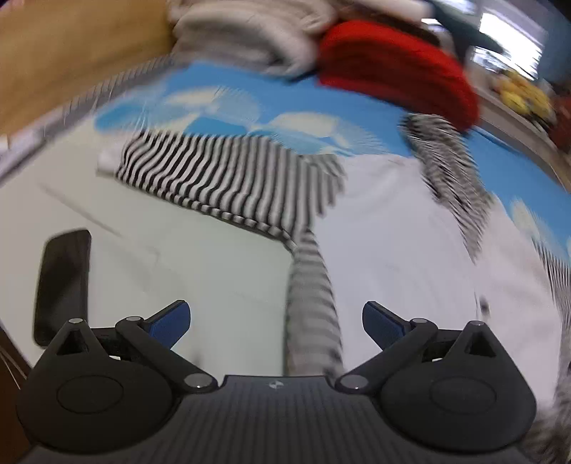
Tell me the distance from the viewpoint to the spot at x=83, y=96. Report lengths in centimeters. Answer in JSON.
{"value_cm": 61.4}
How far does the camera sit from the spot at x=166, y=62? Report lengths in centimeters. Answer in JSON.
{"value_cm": 84.4}
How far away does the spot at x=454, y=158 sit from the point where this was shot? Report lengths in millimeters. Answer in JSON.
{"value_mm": 533}
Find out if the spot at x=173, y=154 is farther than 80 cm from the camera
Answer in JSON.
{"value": false}
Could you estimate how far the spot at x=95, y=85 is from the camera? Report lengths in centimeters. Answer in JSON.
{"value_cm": 64.0}
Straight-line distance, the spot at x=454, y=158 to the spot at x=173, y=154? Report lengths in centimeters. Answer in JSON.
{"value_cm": 63.0}
